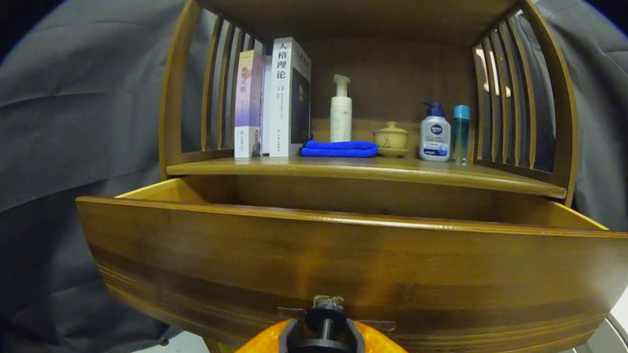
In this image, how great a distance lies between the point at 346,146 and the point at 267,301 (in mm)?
353

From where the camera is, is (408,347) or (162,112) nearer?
(408,347)

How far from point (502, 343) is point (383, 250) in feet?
0.450

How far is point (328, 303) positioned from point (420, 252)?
6.0cm

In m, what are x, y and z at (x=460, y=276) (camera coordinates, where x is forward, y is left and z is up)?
(0.115, -0.081, -0.060)

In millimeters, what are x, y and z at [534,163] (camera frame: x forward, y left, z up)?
(284, -326, 45)

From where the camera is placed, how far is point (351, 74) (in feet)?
1.914

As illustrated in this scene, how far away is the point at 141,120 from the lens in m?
0.759

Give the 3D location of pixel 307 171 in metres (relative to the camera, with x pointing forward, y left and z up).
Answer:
(0.273, 0.007, 0.006)

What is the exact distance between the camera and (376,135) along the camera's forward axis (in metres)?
0.507

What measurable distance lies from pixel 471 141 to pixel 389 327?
1.798 ft

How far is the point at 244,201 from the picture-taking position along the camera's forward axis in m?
0.440

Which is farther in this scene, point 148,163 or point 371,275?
point 148,163

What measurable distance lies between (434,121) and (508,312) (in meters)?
0.434

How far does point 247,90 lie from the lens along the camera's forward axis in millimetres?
429

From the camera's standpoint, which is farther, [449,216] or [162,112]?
[449,216]

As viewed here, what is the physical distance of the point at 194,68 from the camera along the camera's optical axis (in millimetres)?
839

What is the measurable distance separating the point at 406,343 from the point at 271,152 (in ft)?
1.252

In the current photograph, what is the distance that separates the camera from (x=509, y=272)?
0.107m

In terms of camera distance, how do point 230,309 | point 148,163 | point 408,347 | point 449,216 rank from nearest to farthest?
point 408,347 → point 230,309 → point 449,216 → point 148,163

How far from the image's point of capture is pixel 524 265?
0.105m

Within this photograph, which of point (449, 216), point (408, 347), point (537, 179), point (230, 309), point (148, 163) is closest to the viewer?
point (408, 347)

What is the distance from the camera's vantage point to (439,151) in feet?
1.528
